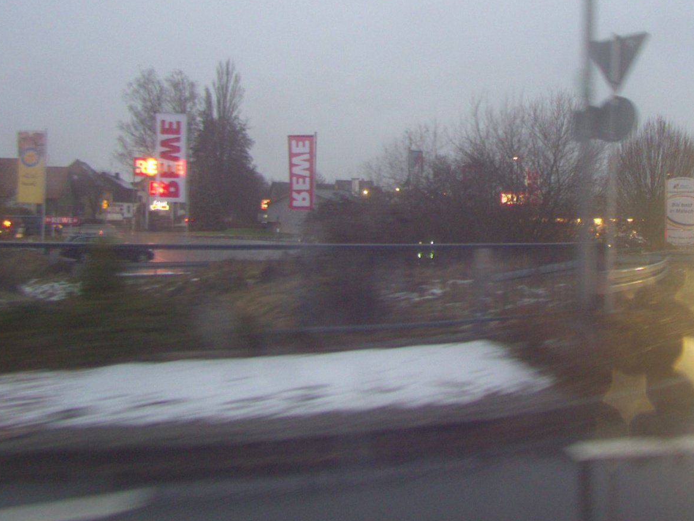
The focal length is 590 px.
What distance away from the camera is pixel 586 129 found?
582cm

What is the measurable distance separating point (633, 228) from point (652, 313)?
57.3 feet

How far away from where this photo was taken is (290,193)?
3256 centimetres

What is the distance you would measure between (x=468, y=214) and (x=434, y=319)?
11267mm

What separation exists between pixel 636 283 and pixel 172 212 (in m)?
50.9

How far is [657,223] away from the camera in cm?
2152

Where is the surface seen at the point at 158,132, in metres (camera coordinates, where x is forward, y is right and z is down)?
(28.48, -8.77, -5.80)

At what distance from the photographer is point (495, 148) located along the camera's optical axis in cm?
1945

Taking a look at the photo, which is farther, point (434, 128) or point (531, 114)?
point (434, 128)

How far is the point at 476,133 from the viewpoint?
20539 mm

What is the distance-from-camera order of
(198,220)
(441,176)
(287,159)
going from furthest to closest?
1. (198,220)
2. (287,159)
3. (441,176)

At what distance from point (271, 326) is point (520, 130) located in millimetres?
10335

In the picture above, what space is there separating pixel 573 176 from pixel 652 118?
15.2m

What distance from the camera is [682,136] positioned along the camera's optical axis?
30.9m

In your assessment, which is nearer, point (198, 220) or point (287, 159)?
point (287, 159)

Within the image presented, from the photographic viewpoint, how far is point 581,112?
6.05 m

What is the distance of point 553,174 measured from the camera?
879 inches

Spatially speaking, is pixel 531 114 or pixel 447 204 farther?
pixel 447 204

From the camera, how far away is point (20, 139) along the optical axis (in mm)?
35840

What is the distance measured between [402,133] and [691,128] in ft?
63.9

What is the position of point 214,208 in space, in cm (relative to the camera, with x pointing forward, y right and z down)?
(7526, -1618, -629)

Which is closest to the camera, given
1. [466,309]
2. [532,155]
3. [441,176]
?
[466,309]

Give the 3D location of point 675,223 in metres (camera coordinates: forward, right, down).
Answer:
(19.98, 11.79, -1.26)
